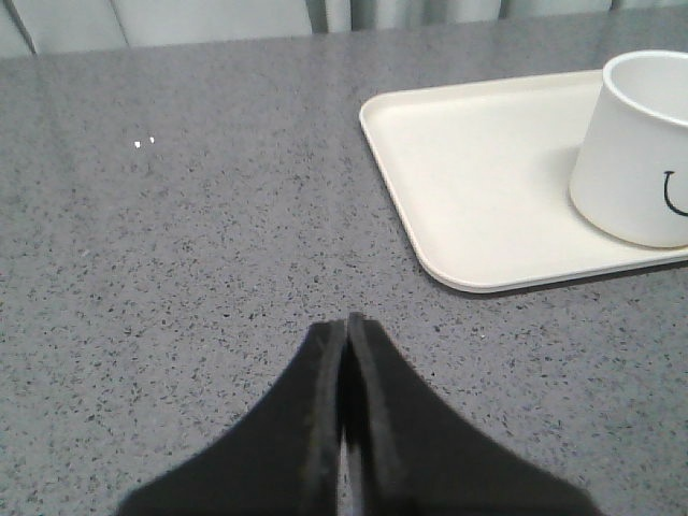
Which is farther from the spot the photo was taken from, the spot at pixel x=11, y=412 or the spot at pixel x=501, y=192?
The spot at pixel x=501, y=192
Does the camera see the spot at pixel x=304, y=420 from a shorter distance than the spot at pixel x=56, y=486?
Yep
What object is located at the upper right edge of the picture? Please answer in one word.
Mug
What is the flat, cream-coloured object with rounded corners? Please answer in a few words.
A rectangular tray or plate
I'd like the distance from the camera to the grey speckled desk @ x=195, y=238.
Approximately 336 mm
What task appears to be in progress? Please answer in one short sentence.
The robot appears to be placing a mug on a tray or picking it up from there.
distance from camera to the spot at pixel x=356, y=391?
Approximately 96 mm
